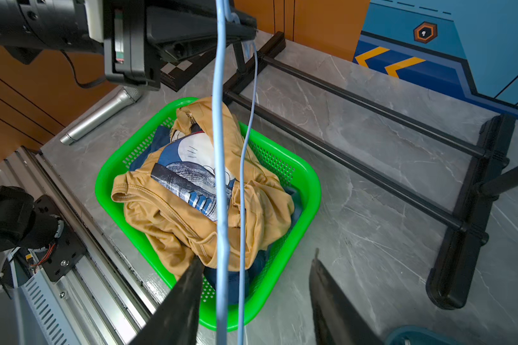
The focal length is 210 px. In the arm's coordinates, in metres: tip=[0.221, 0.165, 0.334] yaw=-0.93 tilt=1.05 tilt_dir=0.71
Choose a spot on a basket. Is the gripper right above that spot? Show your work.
Basket: at (295, 173)
Where the gripper would land: (279, 292)
Offset right in the picture ≈ 0.039 m
Offset up in the picture ≈ 0.169 m
Picture right, in the arm's axes = (cos(yaw), sin(yaw)) = (cos(-0.93), sin(-0.93)) = (0.598, -0.802)
Picture up, in the arm's axes = (-sin(yaw), cos(yaw)) = (0.802, 0.598)
Move = offset right × picture right + offset up × picture up = 0.039 × (0.598, -0.802) + 0.169 × (0.802, 0.598) = (0.159, 0.070) m
Target = tip + move = (0.221, 0.165) + (0.159, 0.070) = (0.380, 0.235) m
Distance to move = √(0.159² + 0.070²) = 0.174 m
Lined up (within 0.02 m)? 0.174 ≥ 0.02, so no
